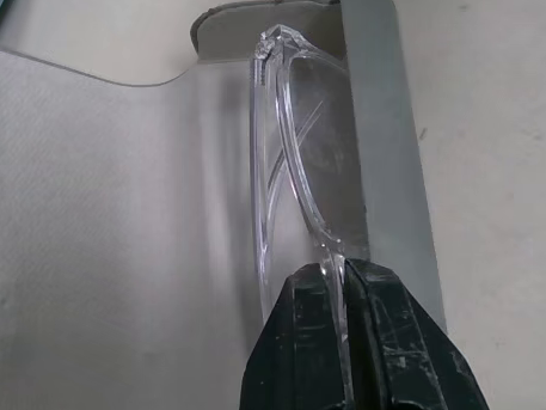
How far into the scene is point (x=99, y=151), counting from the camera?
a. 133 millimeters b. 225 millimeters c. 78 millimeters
a.
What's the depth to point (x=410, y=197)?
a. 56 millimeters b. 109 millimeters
b.
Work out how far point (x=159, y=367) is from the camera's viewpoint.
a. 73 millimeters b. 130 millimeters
b.
